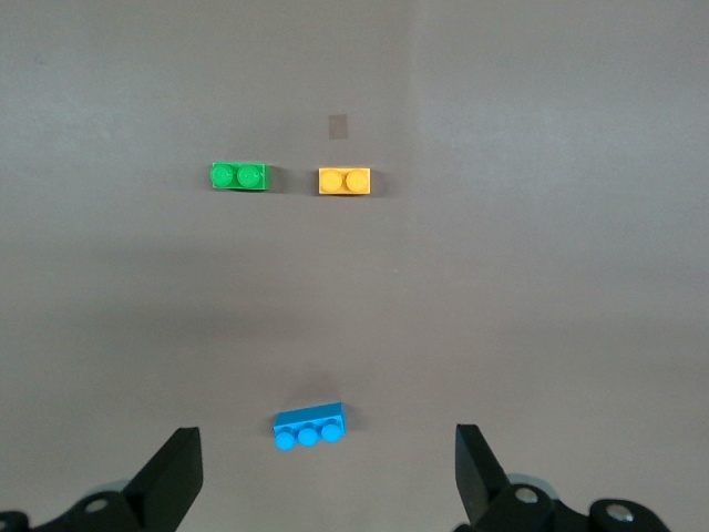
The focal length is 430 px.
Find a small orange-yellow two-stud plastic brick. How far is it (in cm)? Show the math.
Location: (336, 180)
Edges: (319, 181), (369, 181)
Size in pixels = 369 - 319 = 50 px
Physical size ≈ 6.0 cm
Distance from the camera = focal length * physical size / size in pixels = 430 * 6.0 / 50 = 51.6 cm
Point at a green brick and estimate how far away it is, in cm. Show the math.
Location: (235, 176)
Edges: (211, 176), (269, 176)
Size in pixels = 269 - 211 = 58 px
Physical size ≈ 6.9 cm
Distance from the camera = focal length * physical size / size in pixels = 430 * 6.9 / 58 = 51.2 cm
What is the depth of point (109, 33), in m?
0.525
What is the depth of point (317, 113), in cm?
54.7
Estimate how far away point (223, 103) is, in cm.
54.3
